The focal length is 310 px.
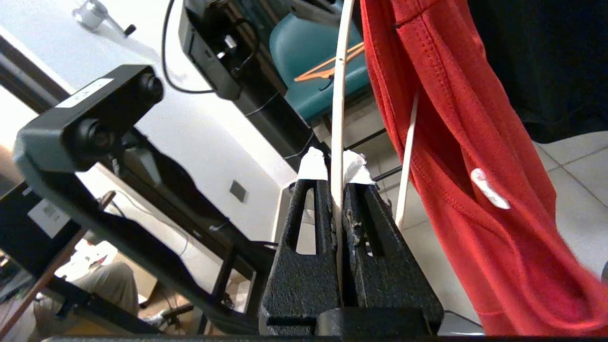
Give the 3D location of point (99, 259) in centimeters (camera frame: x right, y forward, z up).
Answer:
(-118.2, 173.9, -51.1)

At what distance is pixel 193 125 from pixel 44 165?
1.358 metres

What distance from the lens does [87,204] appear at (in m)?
0.205

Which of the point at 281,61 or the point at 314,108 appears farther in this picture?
the point at 281,61

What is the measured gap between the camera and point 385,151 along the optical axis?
5.409 feet

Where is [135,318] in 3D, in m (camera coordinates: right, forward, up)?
(-0.662, 1.177, -0.575)

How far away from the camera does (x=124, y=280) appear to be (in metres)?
1.490

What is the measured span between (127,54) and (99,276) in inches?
40.18

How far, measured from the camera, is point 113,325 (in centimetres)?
110.8

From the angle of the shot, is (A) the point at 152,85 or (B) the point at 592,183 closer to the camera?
(A) the point at 152,85

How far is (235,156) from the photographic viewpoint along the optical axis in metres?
1.614

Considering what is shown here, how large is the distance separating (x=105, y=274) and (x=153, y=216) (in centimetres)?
45.3

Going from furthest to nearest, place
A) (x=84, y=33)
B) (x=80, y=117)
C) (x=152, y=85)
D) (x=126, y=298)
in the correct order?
(x=126, y=298), (x=84, y=33), (x=152, y=85), (x=80, y=117)

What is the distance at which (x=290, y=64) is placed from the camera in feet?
4.569

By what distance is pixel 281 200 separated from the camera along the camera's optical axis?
1.774 m

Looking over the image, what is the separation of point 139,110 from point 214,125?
1.412 metres

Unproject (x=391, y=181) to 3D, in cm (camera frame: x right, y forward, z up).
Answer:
(40.4, 144.8, -5.4)

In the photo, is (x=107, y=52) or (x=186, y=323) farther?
(x=186, y=323)

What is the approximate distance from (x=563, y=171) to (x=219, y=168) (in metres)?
1.376

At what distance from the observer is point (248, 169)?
1652 millimetres

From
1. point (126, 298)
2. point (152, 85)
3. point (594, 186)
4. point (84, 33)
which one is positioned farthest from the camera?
point (126, 298)

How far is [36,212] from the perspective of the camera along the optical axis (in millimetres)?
906

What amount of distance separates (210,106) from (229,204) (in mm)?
527
